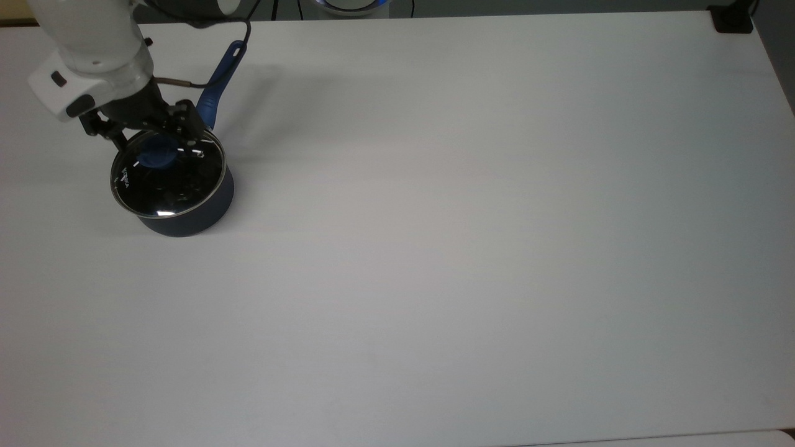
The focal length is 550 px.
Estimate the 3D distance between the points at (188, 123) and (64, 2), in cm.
23.4
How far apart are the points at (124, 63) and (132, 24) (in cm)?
4.3
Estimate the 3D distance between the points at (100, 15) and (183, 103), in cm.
19.0
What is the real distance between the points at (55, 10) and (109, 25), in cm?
4.8
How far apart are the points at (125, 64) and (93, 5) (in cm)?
8.3
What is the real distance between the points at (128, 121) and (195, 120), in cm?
8.8
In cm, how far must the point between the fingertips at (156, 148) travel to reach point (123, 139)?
4.5
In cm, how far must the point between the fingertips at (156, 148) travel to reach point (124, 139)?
4.5
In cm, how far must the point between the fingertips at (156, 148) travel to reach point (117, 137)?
5.4
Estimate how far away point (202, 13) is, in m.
0.578
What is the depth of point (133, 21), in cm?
60.2
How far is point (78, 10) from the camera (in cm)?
51.7
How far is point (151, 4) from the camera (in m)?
0.589
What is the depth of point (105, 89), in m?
0.608
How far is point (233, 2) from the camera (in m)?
0.592
